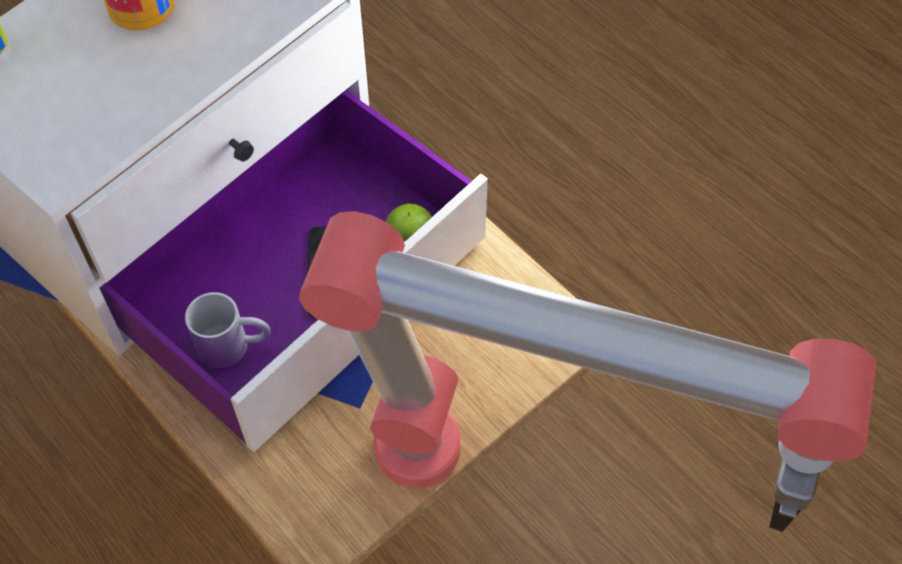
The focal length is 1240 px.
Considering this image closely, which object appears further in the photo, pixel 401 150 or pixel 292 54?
pixel 401 150

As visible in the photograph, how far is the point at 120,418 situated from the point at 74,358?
0.164m

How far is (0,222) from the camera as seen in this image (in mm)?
1631

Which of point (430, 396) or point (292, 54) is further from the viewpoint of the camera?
point (292, 54)

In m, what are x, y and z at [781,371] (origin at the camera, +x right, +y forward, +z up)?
(0.318, 1.190, -0.086)

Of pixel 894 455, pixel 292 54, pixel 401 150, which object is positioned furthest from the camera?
pixel 894 455

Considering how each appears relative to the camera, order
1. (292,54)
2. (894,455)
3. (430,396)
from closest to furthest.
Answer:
(430,396), (292,54), (894,455)

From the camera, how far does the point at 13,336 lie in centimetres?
239.1

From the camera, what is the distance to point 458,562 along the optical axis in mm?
2150

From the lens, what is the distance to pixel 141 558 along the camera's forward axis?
84.90 inches

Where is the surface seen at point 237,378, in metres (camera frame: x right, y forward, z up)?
(-0.280, 1.624, -0.127)

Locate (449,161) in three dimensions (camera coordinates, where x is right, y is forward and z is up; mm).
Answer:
(-2, 2610, 255)

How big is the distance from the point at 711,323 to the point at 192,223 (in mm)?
1123

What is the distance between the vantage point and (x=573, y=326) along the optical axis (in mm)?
1204

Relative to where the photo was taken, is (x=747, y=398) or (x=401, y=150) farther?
(x=401, y=150)

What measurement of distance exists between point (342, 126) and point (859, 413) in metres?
0.911

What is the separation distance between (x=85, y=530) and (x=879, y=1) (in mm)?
2063

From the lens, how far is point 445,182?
1.694 meters

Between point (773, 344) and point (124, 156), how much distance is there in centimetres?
139.8

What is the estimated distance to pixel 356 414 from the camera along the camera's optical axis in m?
1.616

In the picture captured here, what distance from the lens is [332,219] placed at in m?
1.262

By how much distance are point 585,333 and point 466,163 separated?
1.437 m

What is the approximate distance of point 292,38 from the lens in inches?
60.54
